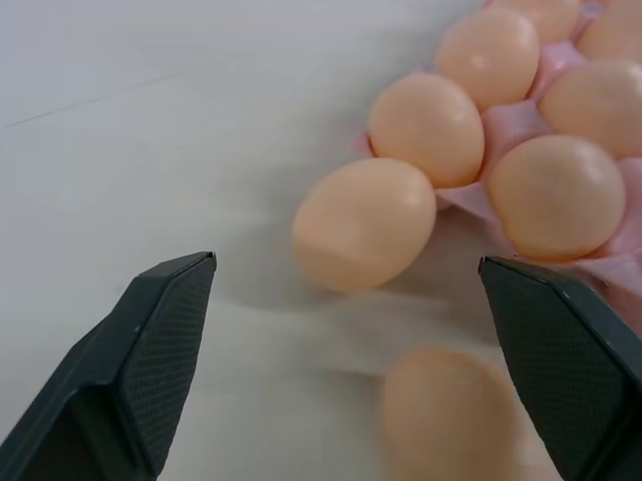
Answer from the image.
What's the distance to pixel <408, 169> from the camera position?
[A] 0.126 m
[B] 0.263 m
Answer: [A]
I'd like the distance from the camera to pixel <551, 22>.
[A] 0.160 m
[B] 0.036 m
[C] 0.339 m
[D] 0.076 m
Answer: [A]
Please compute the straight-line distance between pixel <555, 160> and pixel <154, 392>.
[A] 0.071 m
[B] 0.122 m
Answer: [B]
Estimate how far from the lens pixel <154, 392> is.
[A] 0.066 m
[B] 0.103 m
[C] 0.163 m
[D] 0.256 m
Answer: [A]
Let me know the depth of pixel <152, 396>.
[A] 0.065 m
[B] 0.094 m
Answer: [A]
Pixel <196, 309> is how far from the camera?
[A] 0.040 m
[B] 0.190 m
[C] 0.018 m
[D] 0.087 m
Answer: [D]
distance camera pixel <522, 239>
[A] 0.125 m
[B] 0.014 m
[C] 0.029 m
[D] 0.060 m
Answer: [A]
